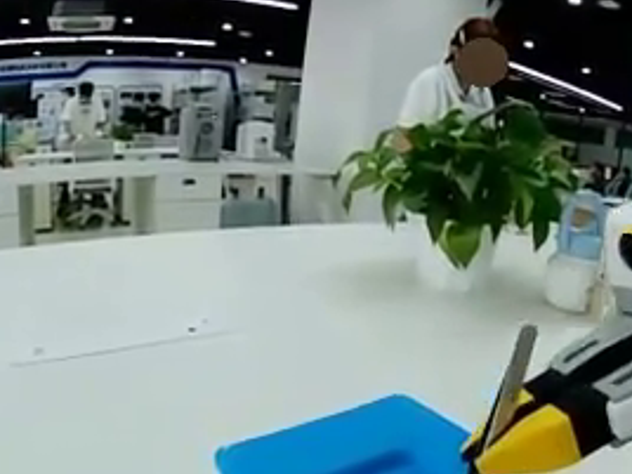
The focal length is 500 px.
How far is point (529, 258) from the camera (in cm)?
119.8
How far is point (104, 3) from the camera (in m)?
4.071
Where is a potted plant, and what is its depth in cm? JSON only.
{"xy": [477, 175], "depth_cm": 71.0}
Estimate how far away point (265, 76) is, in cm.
526.4
